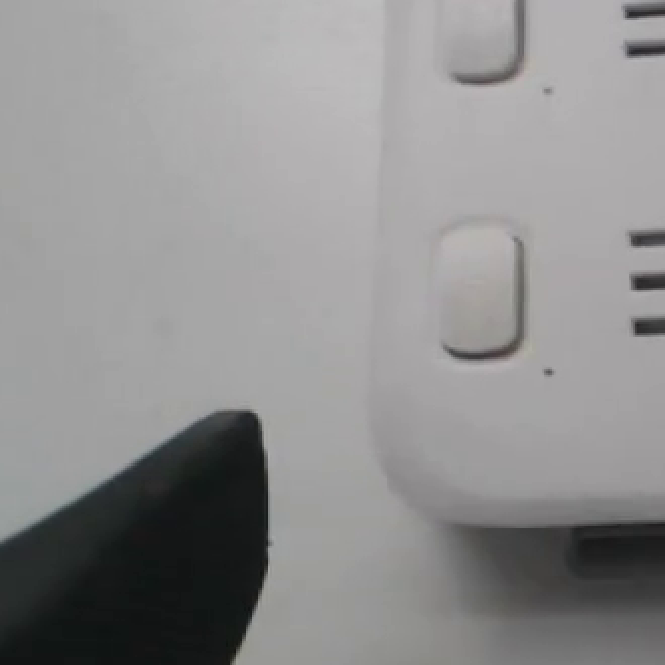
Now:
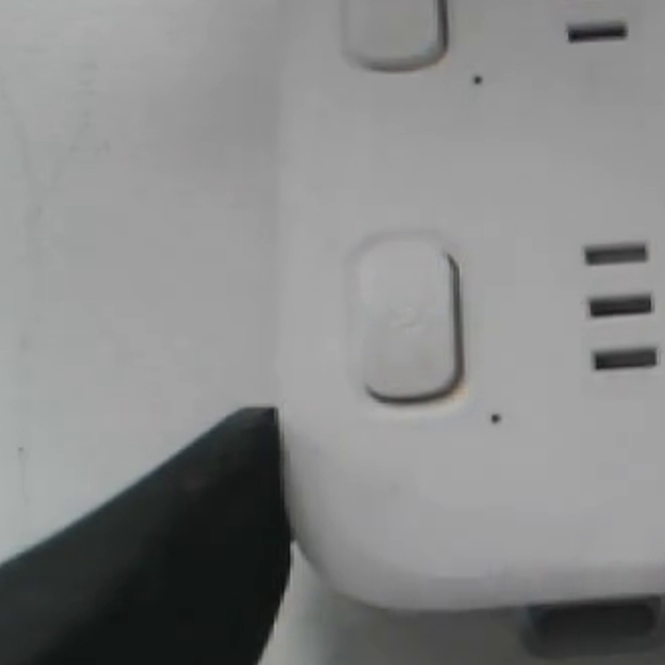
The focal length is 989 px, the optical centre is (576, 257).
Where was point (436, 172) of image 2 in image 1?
[508, 166]
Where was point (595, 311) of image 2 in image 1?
[636, 285]
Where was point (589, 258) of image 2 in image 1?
[633, 241]
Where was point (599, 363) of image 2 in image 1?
[637, 329]
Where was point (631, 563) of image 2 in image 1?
[657, 494]
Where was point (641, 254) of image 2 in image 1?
out of view
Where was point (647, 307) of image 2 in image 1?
out of view
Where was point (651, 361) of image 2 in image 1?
out of view
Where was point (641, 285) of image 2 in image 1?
out of view
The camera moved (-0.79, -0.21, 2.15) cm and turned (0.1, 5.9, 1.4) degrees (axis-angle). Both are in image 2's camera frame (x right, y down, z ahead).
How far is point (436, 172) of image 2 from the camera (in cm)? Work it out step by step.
In image 1: (508, 166)
Lens distortion: small
Corrected for the turn = (508, 166) rotated by (-0.1, -5.9, -1.4) degrees = (402, 170)
Disparity in x = 402 - 436 = -34 px
Pixels from centre = 402 - 576 = -174 px
Depth = (focal length * move right - pixels from centre * move ahead) / disparity = (989 * (-0.79) - (-174) * 2.15) / (-34) = (-781.31 - (-374.1)) / (-34) = -407.21 / (-34) = 12.0 cm
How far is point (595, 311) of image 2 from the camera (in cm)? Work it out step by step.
In image 1: (636, 285)
Lens distortion: small
Corrected for the turn = (636, 285) rotated by (-0.1, -5.9, -1.4) degrees = (535, 286)
Disparity in x = 535 - 595 = -60 px
Pixels from centre = 535 - 576 = -41 px
Depth = (focal length * move right - pixels from centre * move ahead) / disparity = (989 * (-0.79) - (-41) * 2.15) / (-60) = (-781.31 - (-88.15)) / (-60) = -693.16 / (-60) = 11.6 cm
